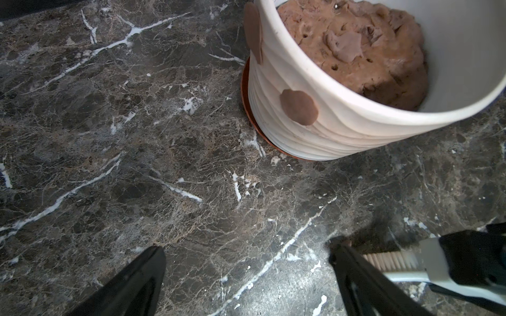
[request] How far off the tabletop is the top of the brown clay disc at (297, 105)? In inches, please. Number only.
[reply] 6.2
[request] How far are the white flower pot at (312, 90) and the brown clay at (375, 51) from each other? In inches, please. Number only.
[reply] 5.3
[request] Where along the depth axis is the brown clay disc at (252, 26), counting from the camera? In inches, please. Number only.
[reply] 5.6
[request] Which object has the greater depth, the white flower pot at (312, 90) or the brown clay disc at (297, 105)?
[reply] brown clay disc
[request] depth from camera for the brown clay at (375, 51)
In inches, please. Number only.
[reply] 7.5
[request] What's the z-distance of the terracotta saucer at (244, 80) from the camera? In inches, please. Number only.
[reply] 10.8
